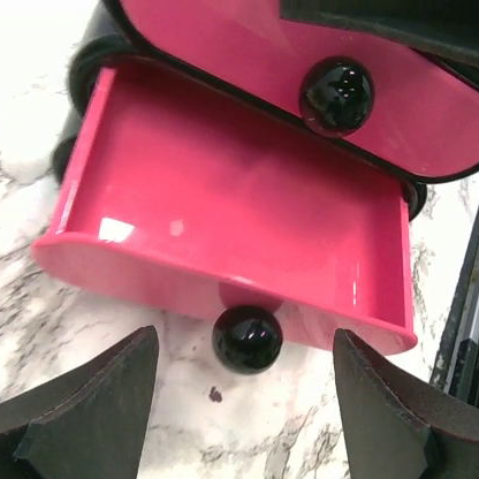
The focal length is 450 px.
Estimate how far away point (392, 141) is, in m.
0.214
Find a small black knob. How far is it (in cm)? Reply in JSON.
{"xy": [336, 98], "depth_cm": 17.3}
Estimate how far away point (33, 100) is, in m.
0.291
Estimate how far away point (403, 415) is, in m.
0.078
